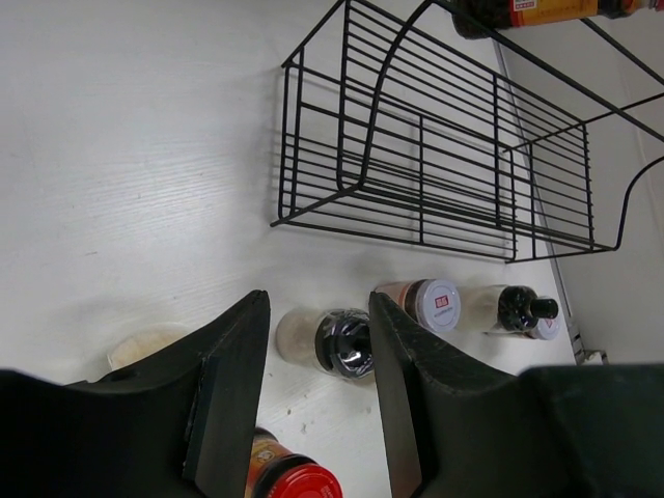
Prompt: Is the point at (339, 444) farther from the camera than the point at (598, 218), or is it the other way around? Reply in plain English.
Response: In this photo, of the point at (339, 444) and the point at (598, 218), the more distant one is the point at (598, 218).

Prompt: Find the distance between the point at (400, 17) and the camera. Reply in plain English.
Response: The distance between the camera and the point at (400, 17) comes out to 60.0cm.

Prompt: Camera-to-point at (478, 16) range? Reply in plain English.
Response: The estimated depth of the point at (478, 16) from the camera is 28.5cm.

